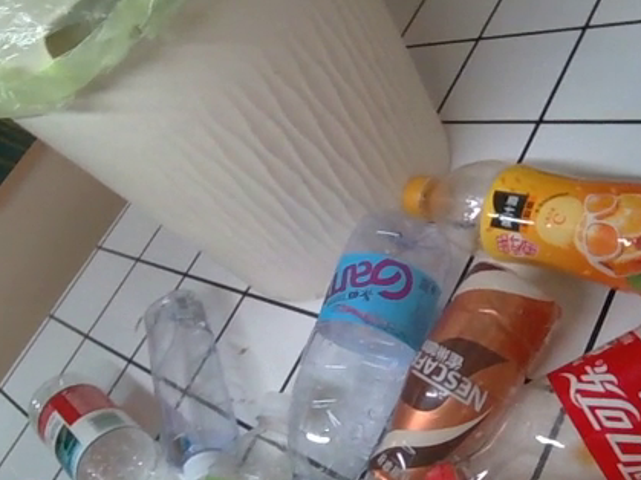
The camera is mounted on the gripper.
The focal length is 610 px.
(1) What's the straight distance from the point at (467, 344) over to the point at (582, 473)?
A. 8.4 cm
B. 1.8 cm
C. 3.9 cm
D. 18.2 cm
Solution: A
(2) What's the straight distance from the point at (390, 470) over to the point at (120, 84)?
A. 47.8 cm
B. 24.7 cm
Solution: B
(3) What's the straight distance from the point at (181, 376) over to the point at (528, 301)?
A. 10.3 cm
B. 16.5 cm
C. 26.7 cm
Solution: C
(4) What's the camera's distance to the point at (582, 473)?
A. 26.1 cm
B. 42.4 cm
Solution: A
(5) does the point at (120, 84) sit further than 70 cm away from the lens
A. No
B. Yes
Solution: A
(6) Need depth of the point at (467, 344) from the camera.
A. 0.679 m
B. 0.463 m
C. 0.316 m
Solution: C
